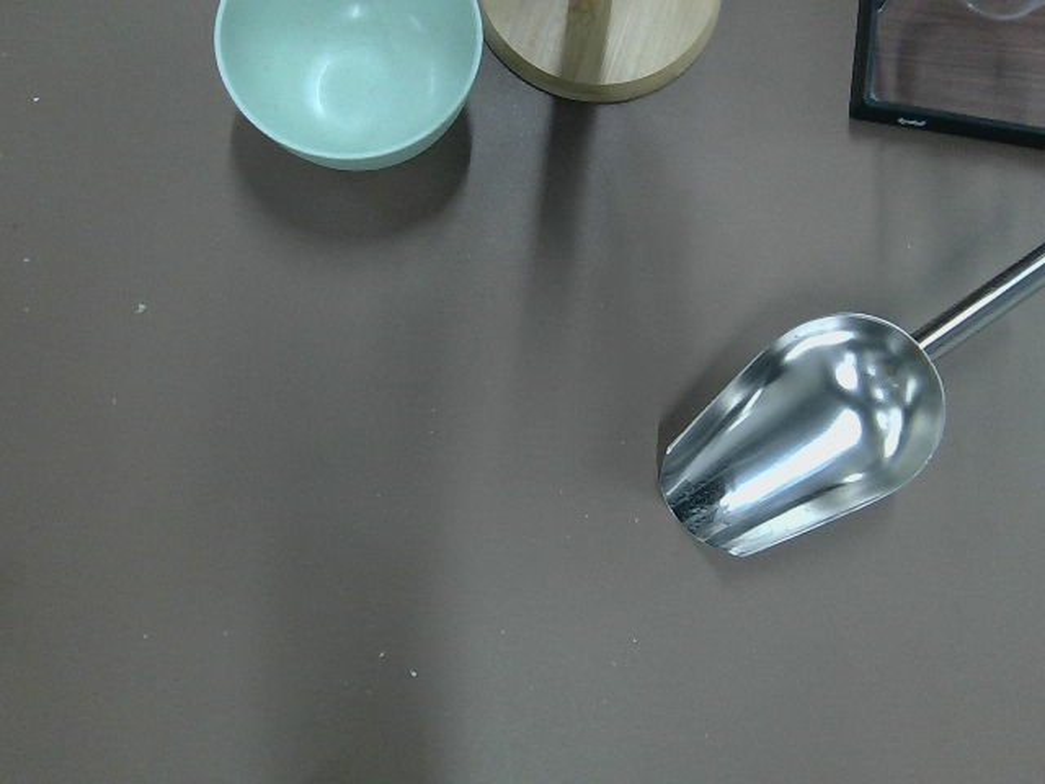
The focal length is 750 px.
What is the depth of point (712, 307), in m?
0.43
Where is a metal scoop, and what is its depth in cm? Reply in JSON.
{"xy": [828, 423], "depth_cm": 40.0}
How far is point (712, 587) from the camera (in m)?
0.41
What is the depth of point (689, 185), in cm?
43.8
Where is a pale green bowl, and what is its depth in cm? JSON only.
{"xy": [353, 82], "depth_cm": 42.4}
